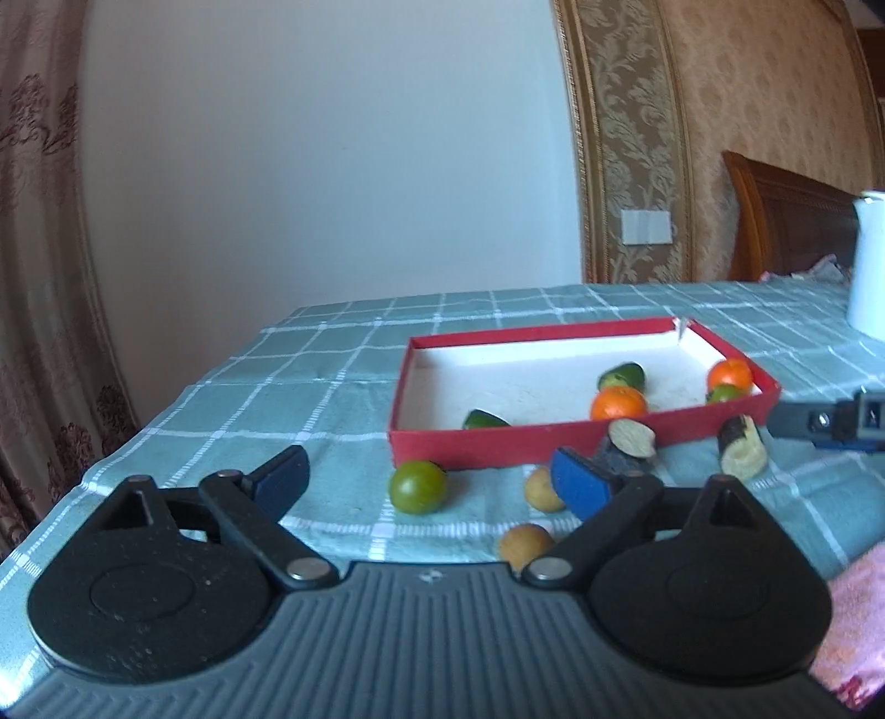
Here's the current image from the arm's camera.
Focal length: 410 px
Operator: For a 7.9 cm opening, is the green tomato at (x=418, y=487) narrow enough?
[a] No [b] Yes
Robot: [b]
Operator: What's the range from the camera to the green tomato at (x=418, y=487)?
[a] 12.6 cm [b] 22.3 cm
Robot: [b]
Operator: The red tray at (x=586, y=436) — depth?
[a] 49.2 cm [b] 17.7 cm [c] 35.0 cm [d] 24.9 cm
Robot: [d]
